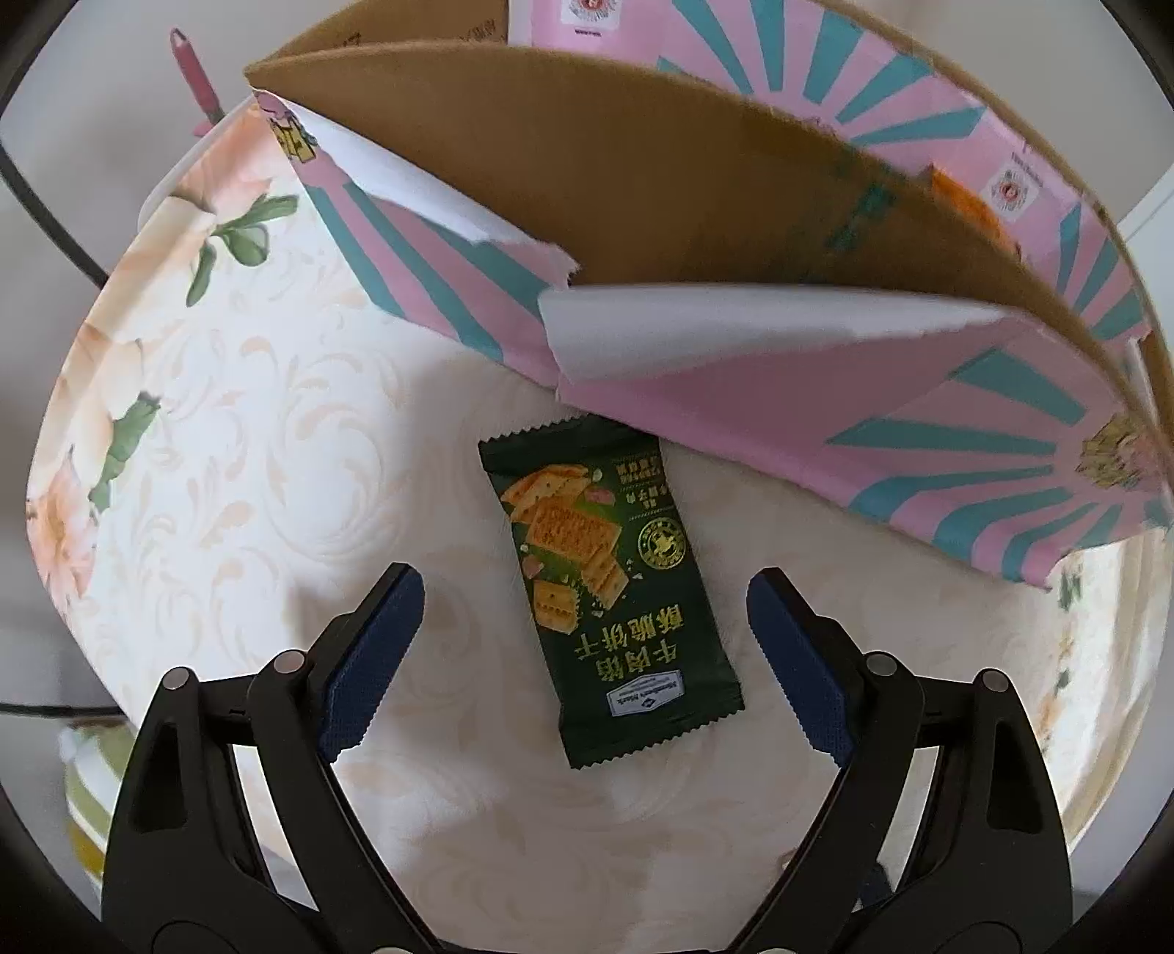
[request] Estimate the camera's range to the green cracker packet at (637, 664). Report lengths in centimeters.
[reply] 11.1
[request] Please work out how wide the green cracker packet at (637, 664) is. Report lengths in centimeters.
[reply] 4.6
